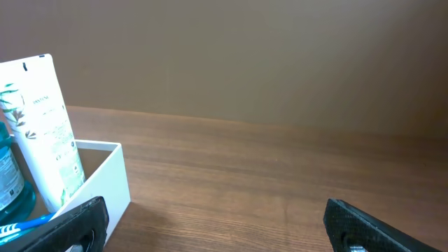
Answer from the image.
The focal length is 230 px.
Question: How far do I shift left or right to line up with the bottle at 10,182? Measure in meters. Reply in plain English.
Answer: For the fingers to line up with the bottle at 10,182, the hand should shift 0.259 meters to the left.

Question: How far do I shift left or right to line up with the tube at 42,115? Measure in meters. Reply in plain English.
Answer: For the fingers to line up with the tube at 42,115, the hand should shift 0.187 meters to the left.

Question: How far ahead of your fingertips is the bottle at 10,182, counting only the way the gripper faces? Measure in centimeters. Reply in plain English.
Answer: Ignoring sideways offset, the bottle at 10,182 is ahead of the fingertips along the tool axis by 14.7 centimeters.

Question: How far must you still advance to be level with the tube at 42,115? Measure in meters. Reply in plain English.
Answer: In the gripper's forward direction, the gap from the tips to the tube at 42,115 measures 0.144 meters.

